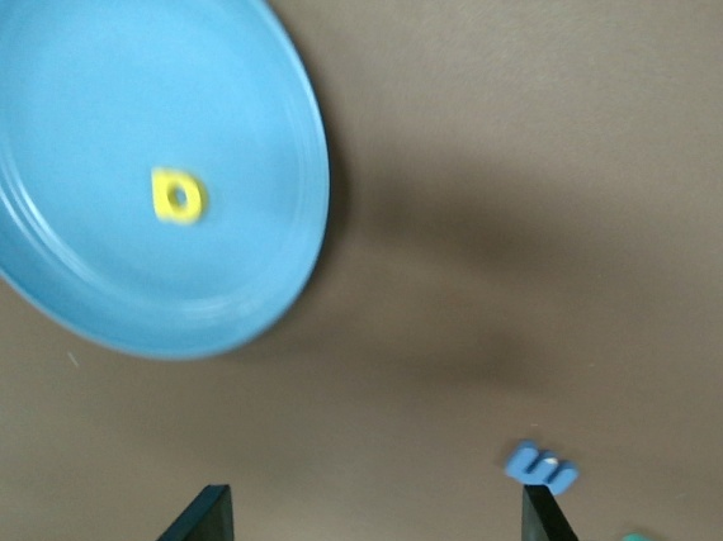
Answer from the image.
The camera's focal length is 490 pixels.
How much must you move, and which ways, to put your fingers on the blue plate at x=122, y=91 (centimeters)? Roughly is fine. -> 13 cm left, then 16 cm up, then 8 cm forward
